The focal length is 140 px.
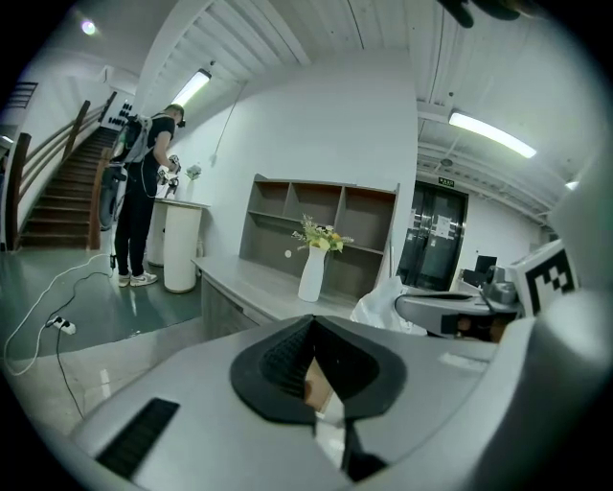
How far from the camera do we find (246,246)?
982mm

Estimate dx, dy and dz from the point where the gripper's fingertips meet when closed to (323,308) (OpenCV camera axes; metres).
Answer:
(0.054, 0.208, 0.450)

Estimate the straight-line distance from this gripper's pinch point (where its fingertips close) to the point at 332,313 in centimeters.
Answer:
48.4

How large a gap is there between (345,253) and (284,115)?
3.964 feet

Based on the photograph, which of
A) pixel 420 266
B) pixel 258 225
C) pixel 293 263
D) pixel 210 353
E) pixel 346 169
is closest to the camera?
pixel 210 353

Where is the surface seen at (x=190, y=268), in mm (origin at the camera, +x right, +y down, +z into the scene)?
(-993, 199, 1012)

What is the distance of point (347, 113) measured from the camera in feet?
2.47

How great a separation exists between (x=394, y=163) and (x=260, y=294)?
93.9cm

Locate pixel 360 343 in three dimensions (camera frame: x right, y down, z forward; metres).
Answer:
(0.027, 0.052, 0.064)

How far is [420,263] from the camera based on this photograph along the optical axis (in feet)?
8.96

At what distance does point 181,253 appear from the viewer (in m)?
0.94

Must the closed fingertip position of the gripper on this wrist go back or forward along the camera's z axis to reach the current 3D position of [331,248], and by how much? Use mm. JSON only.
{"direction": "forward", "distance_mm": 501}

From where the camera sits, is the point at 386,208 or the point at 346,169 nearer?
the point at 386,208

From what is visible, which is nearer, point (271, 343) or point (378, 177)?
point (271, 343)

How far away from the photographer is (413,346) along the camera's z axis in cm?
5.1

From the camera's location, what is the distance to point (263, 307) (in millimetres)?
471

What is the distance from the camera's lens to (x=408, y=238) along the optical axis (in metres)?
2.83

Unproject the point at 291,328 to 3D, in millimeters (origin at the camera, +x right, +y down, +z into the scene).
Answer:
(-11, 56, 88)

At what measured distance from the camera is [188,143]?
5.829ft

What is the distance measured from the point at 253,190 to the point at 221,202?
1.900 ft

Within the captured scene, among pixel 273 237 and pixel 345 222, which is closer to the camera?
pixel 345 222

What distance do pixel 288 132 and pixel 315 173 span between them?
0.46 metres

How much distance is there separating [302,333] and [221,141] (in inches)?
79.71

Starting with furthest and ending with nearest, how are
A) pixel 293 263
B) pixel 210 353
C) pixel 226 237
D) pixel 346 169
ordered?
pixel 226 237, pixel 293 263, pixel 346 169, pixel 210 353

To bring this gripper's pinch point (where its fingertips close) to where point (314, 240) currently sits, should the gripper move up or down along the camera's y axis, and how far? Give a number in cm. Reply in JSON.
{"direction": "up", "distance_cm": 7.1}

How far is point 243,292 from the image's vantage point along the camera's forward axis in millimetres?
531

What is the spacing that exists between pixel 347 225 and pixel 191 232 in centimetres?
118.4
